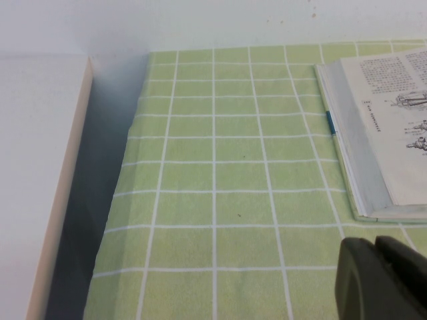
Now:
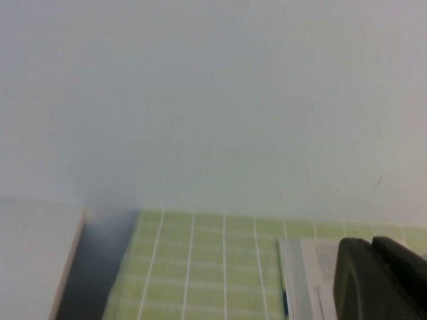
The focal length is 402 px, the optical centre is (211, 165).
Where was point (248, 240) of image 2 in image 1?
[279, 68]
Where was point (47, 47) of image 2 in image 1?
out of view
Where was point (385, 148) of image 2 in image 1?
out of view
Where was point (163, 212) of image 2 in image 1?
[177, 52]
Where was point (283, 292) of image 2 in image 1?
[326, 112]
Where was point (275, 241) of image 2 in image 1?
[311, 65]
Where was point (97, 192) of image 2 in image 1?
[98, 35]
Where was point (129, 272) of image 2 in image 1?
[147, 112]
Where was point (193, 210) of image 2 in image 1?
[211, 45]
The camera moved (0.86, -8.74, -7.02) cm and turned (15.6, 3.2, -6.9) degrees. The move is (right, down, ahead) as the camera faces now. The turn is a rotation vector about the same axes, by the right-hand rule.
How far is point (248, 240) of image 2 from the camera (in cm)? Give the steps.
Match in image 1: (279, 68)
Lens distortion: small
Corrected for the turn = (279, 68) rotated by (-15.6, -3.2, 6.9) degrees = (259, 187)
Parallax in y = 187 - 240 = -53 px
Pixels from centre = 187 - 165 = 22 px
Depth = (focal length · move down - pixels from centre · move ahead) / parallax = (402 · (-8.74) - 22 · (-7.02)) / (-53) = (-3513.48 - (-154.44)) / (-53) = -3359.04 / (-53) = 63.4 cm
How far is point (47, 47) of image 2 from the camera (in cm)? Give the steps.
Match in image 1: out of view, so can't triangulate
Depth by eye ≈ 52.8 cm
